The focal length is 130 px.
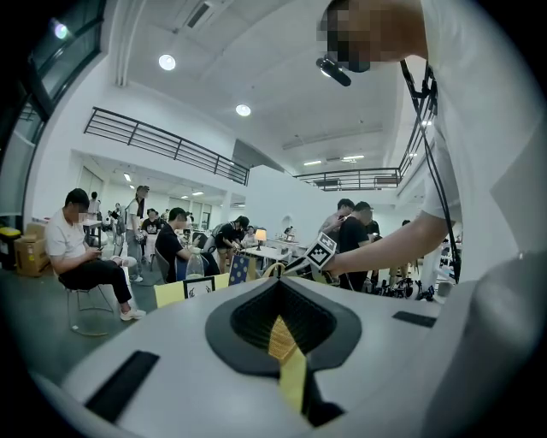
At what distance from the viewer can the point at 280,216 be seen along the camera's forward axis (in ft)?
13.773

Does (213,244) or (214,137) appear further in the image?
(214,137)

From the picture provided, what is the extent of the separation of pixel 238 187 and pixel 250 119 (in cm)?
292.3

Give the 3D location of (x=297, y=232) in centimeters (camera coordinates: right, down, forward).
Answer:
(65.1, 46.4, 382.8)

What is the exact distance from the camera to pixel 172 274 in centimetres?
111.3

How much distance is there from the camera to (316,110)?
3.904m

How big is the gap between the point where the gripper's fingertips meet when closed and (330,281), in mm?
362

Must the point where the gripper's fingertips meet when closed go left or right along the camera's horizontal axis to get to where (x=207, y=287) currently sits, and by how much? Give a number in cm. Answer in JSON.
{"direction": "left", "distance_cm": 33.3}

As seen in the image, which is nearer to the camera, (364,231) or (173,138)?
(364,231)

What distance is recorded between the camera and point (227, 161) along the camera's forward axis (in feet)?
15.358

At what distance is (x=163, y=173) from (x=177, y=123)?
68.33 inches

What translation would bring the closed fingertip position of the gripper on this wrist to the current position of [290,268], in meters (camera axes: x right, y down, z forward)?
(0.049, 0.145, 0.368)

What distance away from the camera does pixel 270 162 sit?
23.320ft

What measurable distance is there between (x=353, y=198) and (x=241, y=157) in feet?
16.682

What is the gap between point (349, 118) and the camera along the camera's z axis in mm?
3879

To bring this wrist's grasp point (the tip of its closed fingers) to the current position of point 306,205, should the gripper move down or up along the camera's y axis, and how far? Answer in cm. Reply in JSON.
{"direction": "up", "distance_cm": 38.7}

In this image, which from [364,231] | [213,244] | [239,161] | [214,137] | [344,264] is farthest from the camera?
[239,161]

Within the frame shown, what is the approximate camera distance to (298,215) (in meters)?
3.888

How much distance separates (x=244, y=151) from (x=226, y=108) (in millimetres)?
2169

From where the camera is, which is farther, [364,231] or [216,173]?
[216,173]

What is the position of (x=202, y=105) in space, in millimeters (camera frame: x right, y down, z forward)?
(-2562, -3900, 3333)

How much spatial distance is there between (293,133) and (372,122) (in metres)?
3.412

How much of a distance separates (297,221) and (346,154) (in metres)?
5.259

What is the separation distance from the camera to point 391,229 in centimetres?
414.5

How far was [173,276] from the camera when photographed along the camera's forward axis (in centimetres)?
111.0

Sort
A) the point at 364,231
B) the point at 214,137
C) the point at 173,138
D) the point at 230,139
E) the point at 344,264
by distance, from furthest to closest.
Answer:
the point at 230,139
the point at 214,137
the point at 173,138
the point at 364,231
the point at 344,264

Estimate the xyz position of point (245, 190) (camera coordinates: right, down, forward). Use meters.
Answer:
(-1.249, -1.120, 5.324)
